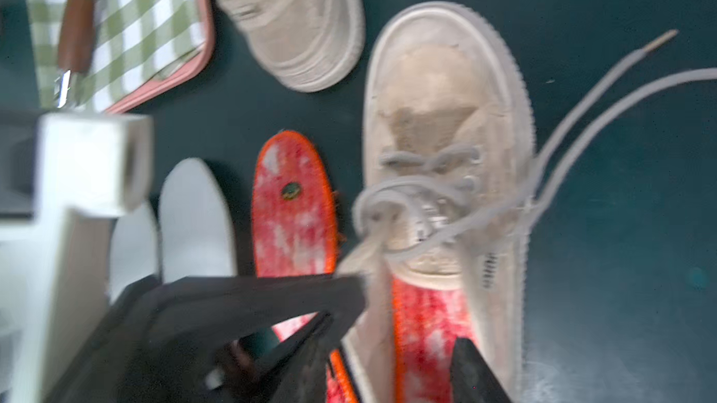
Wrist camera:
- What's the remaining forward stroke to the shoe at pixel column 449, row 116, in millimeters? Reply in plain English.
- 124 millimetres in the pointing direction.
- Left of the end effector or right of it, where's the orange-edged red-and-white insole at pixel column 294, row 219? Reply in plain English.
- That's left.
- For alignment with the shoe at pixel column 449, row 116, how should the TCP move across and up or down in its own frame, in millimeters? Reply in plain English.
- The in-plane displacement from the gripper axis to the shoe at pixel column 449, row 116 amounts to 39 millimetres to the right and 24 millimetres up.
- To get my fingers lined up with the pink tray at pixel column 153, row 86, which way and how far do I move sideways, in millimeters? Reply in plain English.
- Probably 211 millimetres to the left.
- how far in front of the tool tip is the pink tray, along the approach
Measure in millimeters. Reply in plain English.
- Something like 255 millimetres.
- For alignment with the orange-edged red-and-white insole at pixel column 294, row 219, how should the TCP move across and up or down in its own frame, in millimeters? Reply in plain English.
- Move the gripper 64 millimetres to the left and 63 millimetres down.
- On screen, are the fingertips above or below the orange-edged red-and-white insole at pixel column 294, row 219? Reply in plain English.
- The fingertips appear below the orange-edged red-and-white insole at pixel column 294, row 219 in the image.
